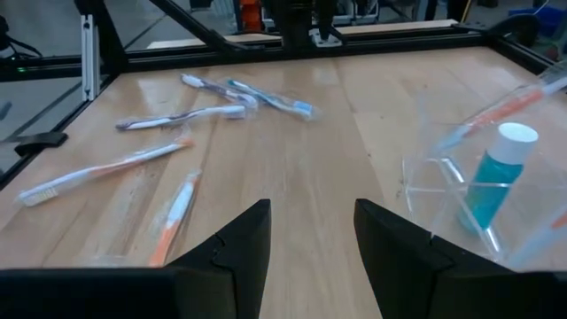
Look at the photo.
Q: Which of the gripper's sides, right or left, faces away from the orange handle seen at <505, 105> from the wrist camera's view?
A: left
Q: For the white cap seen at <516, 136> to switch to the other side of the gripper, must it move left or right in the camera's view?
A: left
Q: If the camera pans steadily, which direction, right or left, makes the white cap seen at <516, 136> drop out of view soonest?
A: left
